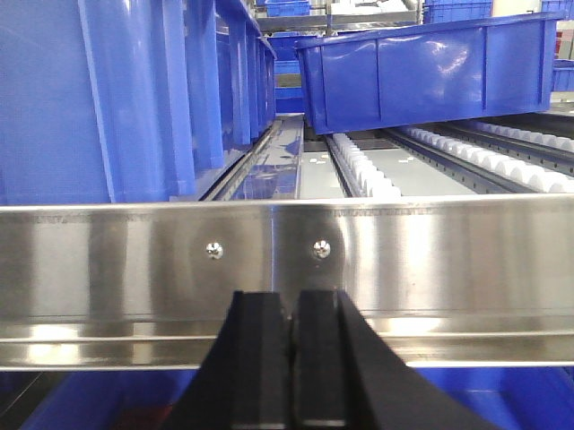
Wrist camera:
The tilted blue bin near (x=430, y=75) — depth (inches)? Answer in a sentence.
The distance between the lens and the tilted blue bin near (x=430, y=75) is 30.9 in.

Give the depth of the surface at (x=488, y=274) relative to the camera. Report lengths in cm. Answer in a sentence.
The surface at (x=488, y=274) lies at roughly 23.1 cm from the camera.

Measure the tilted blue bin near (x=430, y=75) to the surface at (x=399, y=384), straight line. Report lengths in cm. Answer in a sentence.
The actual distance between the tilted blue bin near (x=430, y=75) and the surface at (x=399, y=384) is close to 79.1 cm.

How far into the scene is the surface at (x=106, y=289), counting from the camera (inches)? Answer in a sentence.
The surface at (x=106, y=289) sits 9.3 in from the camera.

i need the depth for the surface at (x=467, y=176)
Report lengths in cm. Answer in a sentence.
The estimated depth of the surface at (x=467, y=176) from the camera is 51.0 cm.

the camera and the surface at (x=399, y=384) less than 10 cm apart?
Yep

